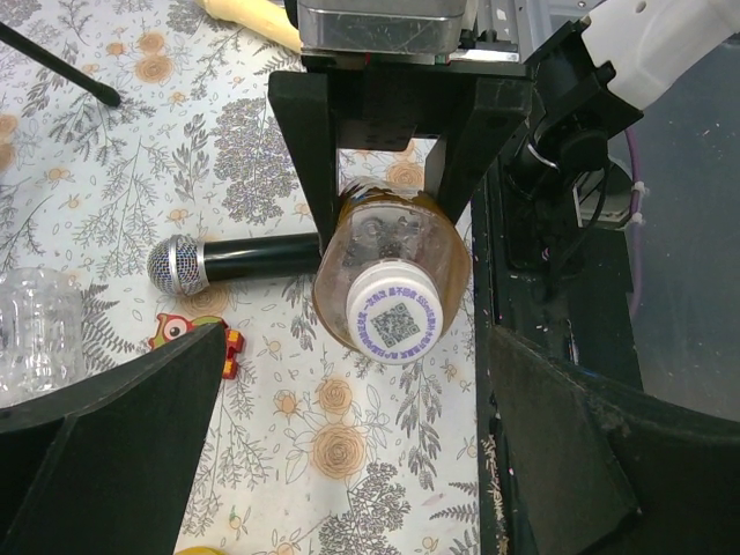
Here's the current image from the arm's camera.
Does the right side of the frame lie nearer to the microphone than the left side does? No
Suppose a lens blur is added that grows stronger with distance from the camera. Which of the microphone or the cap seen at x=394, y=306 would be less blurred? The cap
In the camera's view, which direction should the gripper travel to reach the microphone, left or right? Left
